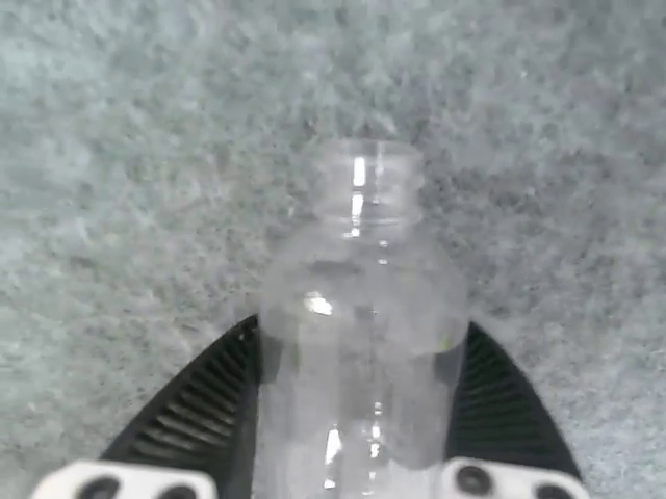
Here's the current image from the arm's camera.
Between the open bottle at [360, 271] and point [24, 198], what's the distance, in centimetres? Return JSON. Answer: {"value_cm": 8.0}
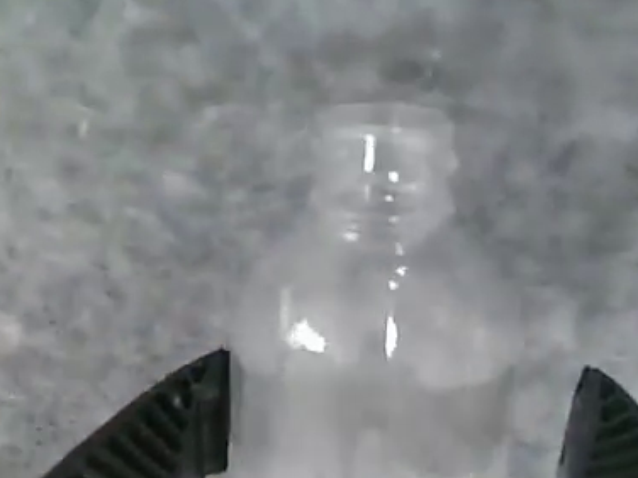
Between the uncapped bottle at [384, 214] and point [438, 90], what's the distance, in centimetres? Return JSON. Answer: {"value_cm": 2.1}
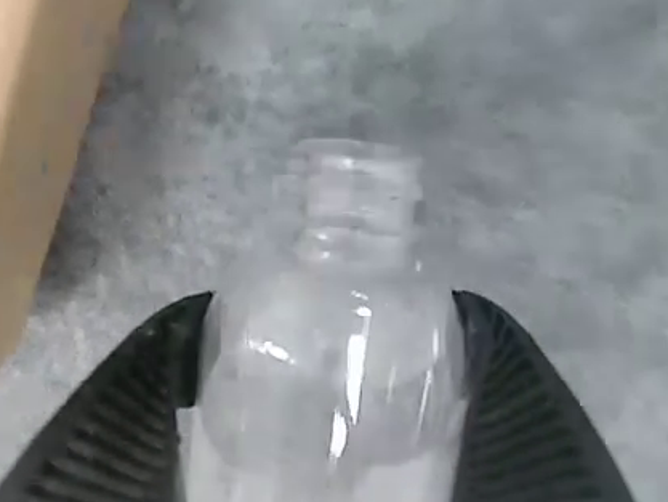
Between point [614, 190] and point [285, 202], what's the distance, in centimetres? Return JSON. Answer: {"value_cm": 7.3}
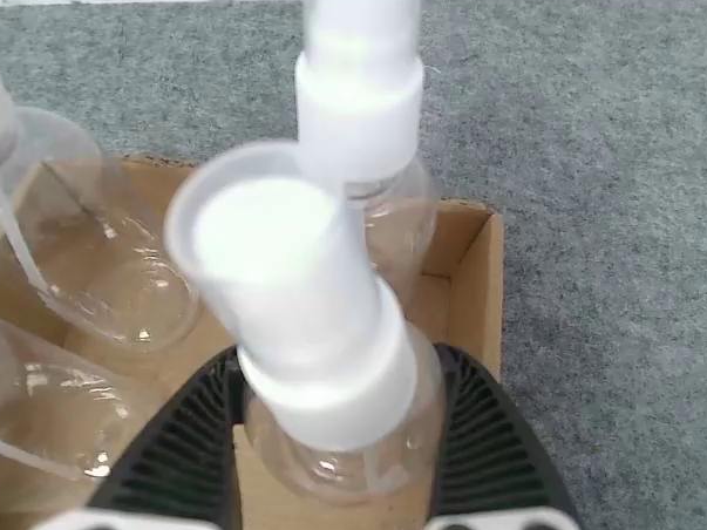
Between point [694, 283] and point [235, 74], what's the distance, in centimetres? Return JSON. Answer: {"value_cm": 25.7}
